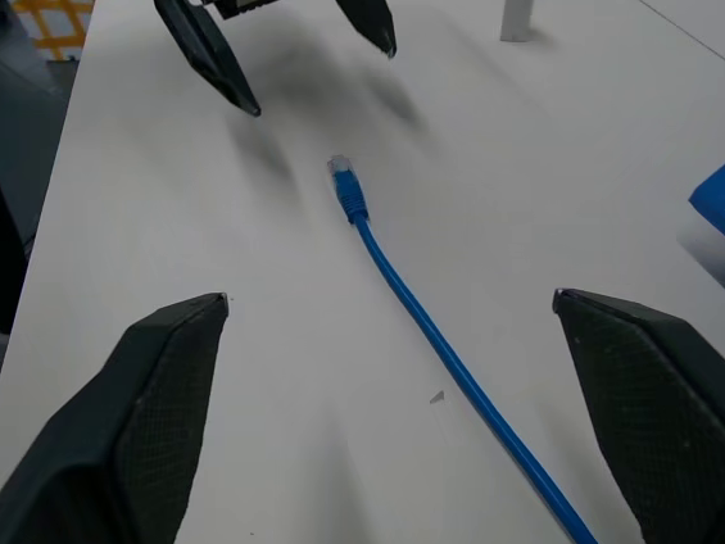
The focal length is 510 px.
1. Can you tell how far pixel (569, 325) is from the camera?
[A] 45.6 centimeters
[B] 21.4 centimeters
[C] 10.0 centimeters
[C]
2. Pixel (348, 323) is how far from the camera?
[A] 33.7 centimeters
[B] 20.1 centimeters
[B]
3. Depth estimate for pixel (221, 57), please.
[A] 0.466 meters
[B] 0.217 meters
[B]
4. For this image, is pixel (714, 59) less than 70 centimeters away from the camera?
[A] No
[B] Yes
[B]
